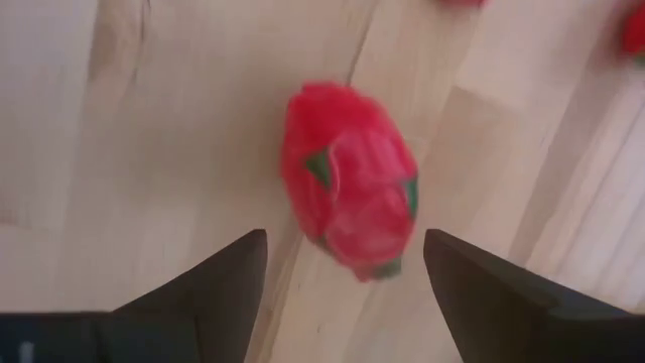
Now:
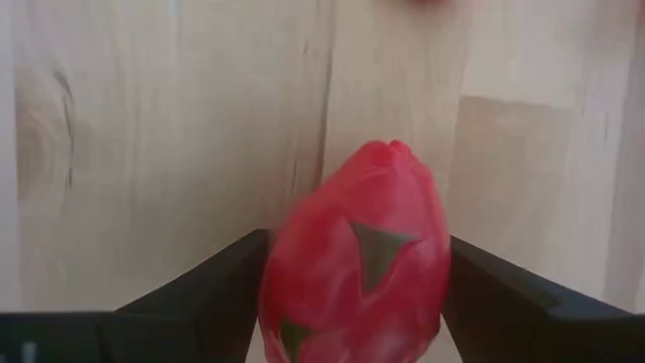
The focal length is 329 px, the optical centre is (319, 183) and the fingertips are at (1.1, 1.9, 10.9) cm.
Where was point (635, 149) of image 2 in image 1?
[555, 158]
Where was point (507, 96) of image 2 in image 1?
[485, 92]
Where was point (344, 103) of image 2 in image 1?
[367, 68]
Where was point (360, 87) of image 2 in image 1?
[382, 59]
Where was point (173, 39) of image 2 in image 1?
out of view
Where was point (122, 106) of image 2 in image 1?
[191, 24]
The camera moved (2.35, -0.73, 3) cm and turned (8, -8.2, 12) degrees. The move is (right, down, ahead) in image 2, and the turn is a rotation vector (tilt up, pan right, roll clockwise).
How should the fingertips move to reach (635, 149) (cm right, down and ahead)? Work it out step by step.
Same point in image 1: (555, 158)
Lens distortion: small
Without the rotation = (555, 158) rotated by (-8, 8.2, -12) degrees = (624, 144)
Shift in x = 624 - 635 = -11 px
Pixels from centre = 624 - 319 = 305 px
Depth = (focal length * move right - pixels from centre * move ahead) / shift = (329 * 2.35 - 305 * 3) / (-11) = (773.15 - 915) / (-11) = -141.85 / (-11) = 12.9 cm
Right of the camera ~ 12.6 cm
Down from the camera ~ -1.3 cm
From the fingertips = (right, down, depth) - fingertips = (12.6, -1.3, 12.9) - (1.1, 1.9, 10.9) = (11.5, -3.2, 2.0) cm
Between the fingers? no
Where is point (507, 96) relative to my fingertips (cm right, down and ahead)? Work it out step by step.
Same point in image 1: (485, 92)
Lens distortion: small
Without the rotation = (485, 92) rotated by (-8, 8.2, -12) degrees = (521, 96)
Shift in x = 521 - 507 = 14 px
Pixels from centre = 521 - 319 = 202 px
Depth = (focal length * move right - pixels from centre * move ahead) / shift = (329 * 2.35 - 202 * 3) / 14 = (773.15 - 606) / 14 = 167.15 / 14 = 11.9 cm
Right of the camera = (x - centre x) * depth / focal length = (507 - 319) * 11.9 / 329 = 6.8 cm
Down from the camera = (y - centre y) * depth / focal length = (96 - 183) * 11.9 / 329 = -3.1 cm
From the fingertips = (right, down, depth) - fingertips = (6.8, -3.1, 11.9) - (1.1, 1.9, 10.9) = (5.7, -5.0, 1.0) cm
Between the fingers? no
